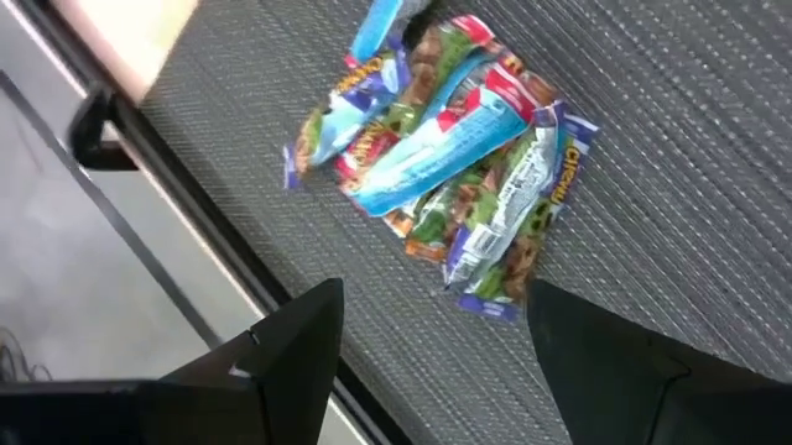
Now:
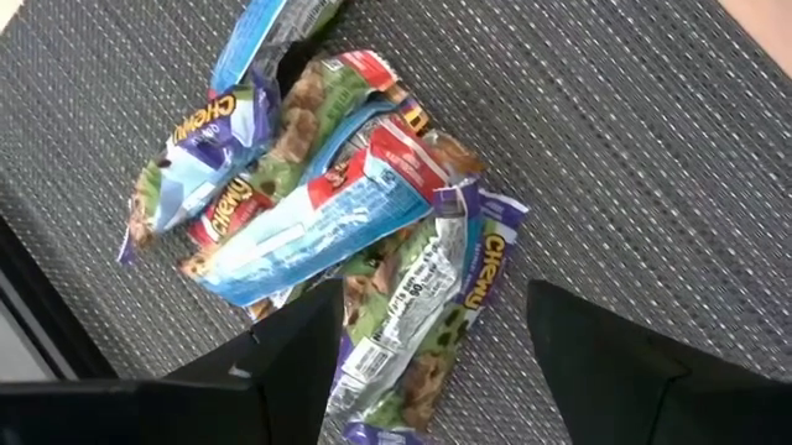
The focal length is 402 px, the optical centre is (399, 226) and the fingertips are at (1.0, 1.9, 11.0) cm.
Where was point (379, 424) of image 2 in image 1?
[485, 294]
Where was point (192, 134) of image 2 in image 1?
[352, 86]
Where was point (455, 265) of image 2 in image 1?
[548, 163]
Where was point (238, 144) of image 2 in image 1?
[385, 91]
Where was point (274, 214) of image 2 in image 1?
[410, 140]
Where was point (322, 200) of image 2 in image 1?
[449, 126]
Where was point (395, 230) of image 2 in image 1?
[500, 145]
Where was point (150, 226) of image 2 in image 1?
[311, 160]
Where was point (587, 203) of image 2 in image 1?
[644, 120]
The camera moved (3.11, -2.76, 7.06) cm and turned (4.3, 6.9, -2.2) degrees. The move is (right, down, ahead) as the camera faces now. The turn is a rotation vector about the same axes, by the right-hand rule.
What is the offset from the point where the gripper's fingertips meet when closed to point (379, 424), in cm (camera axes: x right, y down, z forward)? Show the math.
Same point in image 1: (485, 294)
Lens distortion: small
With the camera's turn undone = (485, 294) rotated by (-4.3, -6.9, 2.2) degrees = (433, 326)
Parallax in y = 326 - 424 = -98 px
Pixels from centre = 326 - 226 = 100 px
Depth = (focal length * move down - pixels from centre * move ahead) / parallax = (402 * (-2.76) - 100 * 7.06) / (-98) = (-1109.52 - 706) / (-98) = -1815.52 / (-98) = 18.5 cm
Right of the camera = (x - centre x) * depth / focal length = (379 - 399) * 18.5 / 402 = -0.9 cm
Down from the camera = (y - centre y) * depth / focal length = (424 - 226) * 18.5 / 402 = 9.1 cm
Offset = (right, down, depth) - fingertips = (-0.9, 9.1, 18.5) - (1.0, 1.9, 11.0) = (-1.9, 7.2, 7.5) cm
If I closed now, would that point be between the fingertips? no
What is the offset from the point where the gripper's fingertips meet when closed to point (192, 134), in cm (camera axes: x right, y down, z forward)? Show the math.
Same point in image 1: (352, 86)
Lens distortion: small
With the camera's turn undone = (352, 86) rotated by (-4.3, -6.9, 2.2) degrees = (309, 114)
Parallax in x = 309 - 192 = 117 px
Pixels from centre = 309 - 399 = -90 px
Depth = (focal length * move right - pixels from centre * move ahead) / parallax = (402 * 3.11 - (-90) * 7.06) / 117 = (1250.22 - (-635.4)) / 117 = 1885.62 / 117 = 16.1 cm
Right of the camera = (x - centre x) * depth / focal length = (192 - 399) * 16.1 / 402 = -8.3 cm
Down from the camera = (y - centre y) * depth / focal length = (134 - 226) * 16.1 / 402 = -3.7 cm
Offset = (right, down, depth) - fingertips = (-8.3, -3.7, 16.1) - (1.0, 1.9, 11.0) = (-9.3, -5.6, 5.1) cm
If I closed now, would that point be between the fingertips? no
